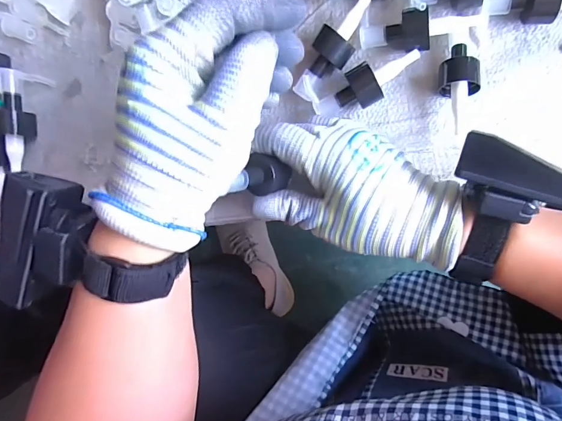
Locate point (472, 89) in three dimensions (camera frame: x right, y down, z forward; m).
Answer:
(0.146, -0.093, 0.267)

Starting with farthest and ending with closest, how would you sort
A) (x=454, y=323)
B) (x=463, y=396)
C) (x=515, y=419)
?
(x=454, y=323), (x=463, y=396), (x=515, y=419)

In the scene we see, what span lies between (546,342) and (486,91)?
0.228 meters

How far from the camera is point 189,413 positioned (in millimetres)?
299

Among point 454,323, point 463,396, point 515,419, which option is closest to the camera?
point 515,419

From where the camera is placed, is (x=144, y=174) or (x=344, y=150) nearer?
(x=144, y=174)

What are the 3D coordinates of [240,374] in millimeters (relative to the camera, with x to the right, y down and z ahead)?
(-35, 150, 346)

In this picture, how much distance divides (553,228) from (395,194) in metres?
0.098

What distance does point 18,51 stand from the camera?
14.48 inches

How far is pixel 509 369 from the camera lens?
0.293 m

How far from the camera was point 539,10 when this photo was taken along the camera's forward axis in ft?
0.808

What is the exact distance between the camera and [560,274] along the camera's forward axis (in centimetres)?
19.9

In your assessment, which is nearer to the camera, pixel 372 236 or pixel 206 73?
pixel 206 73

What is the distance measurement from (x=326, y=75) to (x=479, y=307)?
266 millimetres

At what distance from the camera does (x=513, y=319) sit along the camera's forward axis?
0.327 metres

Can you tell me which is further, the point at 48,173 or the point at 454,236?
the point at 48,173

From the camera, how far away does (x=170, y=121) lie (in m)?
0.189

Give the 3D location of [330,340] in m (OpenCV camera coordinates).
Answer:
(0.050, 0.128, 0.360)

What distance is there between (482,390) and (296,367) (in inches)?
7.25

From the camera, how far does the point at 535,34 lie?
269 mm

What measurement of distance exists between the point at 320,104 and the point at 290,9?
3.76 inches

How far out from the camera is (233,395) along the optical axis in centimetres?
33.9

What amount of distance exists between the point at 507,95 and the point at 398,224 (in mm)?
156
